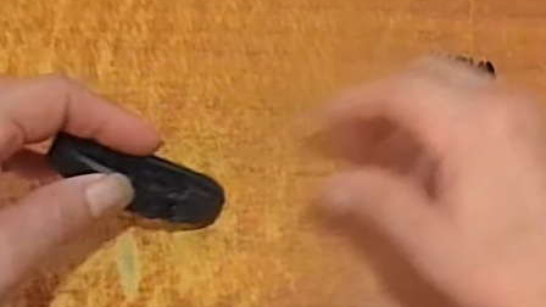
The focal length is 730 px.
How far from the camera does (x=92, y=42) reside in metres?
0.37

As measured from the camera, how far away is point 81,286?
0.33m

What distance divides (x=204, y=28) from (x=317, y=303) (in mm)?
147

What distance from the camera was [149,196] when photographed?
1.008 ft

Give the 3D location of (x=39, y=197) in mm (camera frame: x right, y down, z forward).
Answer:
(-83, 16, 276)

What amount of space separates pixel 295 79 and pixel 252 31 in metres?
0.03

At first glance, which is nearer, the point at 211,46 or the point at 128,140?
the point at 128,140

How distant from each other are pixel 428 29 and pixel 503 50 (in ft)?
0.13

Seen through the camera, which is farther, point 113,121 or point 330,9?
point 330,9

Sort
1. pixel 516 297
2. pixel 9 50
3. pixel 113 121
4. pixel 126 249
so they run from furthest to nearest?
pixel 9 50, pixel 126 249, pixel 113 121, pixel 516 297

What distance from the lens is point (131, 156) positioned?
12.28 inches

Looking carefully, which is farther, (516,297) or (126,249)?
(126,249)

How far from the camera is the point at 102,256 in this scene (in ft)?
1.10

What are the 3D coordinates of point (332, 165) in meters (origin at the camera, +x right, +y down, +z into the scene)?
(0.028, 0.005, 0.338)

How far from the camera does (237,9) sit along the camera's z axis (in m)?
0.37

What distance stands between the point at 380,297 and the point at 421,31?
13.4cm

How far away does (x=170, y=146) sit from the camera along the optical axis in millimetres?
347

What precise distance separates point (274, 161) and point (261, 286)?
0.06 m

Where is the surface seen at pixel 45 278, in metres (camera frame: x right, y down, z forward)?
(-0.097, 0.054, 0.333)

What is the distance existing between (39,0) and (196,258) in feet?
0.52

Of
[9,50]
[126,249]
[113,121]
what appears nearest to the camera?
[113,121]

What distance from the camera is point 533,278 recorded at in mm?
227

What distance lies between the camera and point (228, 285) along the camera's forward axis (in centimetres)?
32.5
